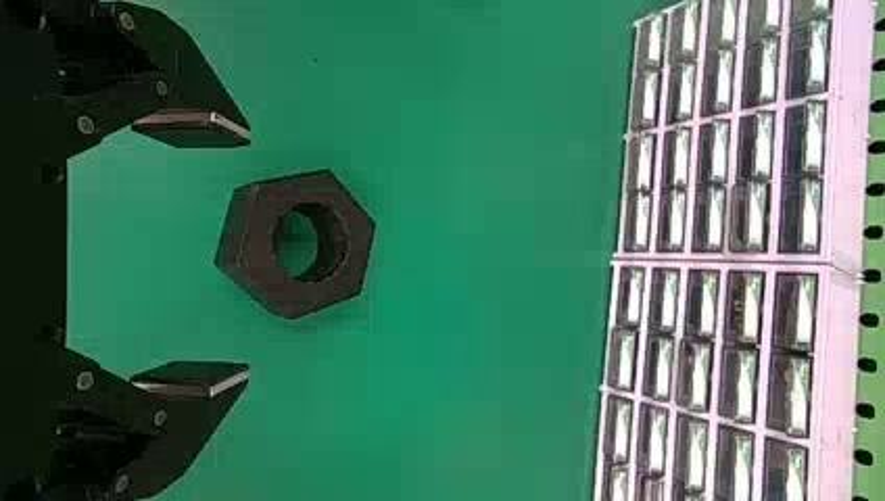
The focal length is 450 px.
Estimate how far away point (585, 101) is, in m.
0.545
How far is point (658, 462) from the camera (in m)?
0.503
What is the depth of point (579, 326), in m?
0.540
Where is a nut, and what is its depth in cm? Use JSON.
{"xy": [257, 247], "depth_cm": 26.1}
